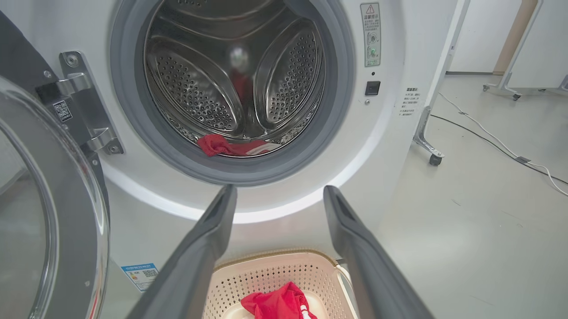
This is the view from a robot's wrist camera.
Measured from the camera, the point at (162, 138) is 30.6 cm away.
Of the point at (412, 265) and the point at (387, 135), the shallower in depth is the point at (387, 135).
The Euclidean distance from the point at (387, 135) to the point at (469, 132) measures 141.7 cm.
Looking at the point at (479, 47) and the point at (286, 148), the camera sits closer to the point at (286, 148).
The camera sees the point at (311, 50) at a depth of 32.7 cm.
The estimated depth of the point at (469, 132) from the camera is 133.5 cm.
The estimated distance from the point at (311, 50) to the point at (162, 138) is 25.6 cm.
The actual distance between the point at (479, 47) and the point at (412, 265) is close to 292.4 cm.
